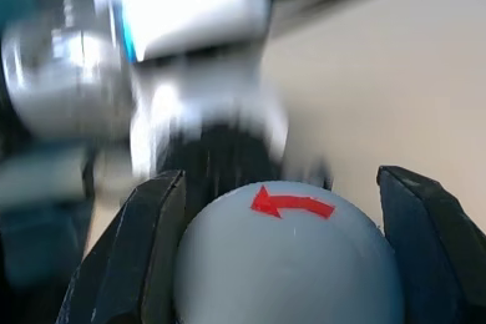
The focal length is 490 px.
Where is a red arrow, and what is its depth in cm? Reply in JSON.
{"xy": [266, 203], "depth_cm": 11.9}
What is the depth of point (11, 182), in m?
1.614
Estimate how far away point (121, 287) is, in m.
0.083
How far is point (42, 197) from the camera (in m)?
1.610
